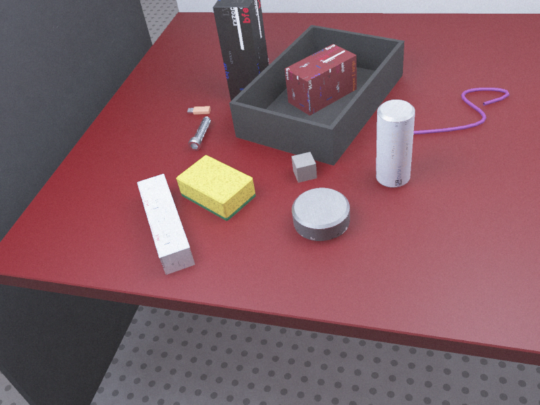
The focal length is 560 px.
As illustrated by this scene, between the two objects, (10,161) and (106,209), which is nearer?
(106,209)

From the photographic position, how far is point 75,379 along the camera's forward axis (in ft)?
4.367

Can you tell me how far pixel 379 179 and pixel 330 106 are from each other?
23.4 cm

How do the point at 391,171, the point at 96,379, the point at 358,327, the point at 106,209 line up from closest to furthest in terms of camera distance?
the point at 358,327 → the point at 391,171 → the point at 106,209 → the point at 96,379

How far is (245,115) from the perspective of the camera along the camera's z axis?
976 millimetres

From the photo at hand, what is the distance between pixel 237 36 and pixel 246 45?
0.078ft

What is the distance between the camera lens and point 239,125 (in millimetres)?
1002

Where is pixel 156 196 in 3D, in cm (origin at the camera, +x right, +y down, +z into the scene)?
(-17.6, -1.0, 87.7)

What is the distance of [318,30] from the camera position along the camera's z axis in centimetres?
113.9

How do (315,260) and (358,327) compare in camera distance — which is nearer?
(358,327)

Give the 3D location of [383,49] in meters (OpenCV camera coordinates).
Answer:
(0.219, -0.296, 1.089)

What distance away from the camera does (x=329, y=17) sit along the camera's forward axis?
132.4cm

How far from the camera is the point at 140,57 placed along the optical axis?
1.488 meters

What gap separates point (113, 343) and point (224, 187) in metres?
0.810

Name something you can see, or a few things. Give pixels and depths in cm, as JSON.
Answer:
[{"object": "sponge", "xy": [217, 187], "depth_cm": 87.4}, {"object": "can", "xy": [394, 142], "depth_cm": 82.0}, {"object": "box", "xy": [321, 79], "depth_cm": 101.4}]

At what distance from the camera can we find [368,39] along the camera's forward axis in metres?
1.091

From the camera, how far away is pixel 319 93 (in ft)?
3.379

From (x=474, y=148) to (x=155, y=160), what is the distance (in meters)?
0.548
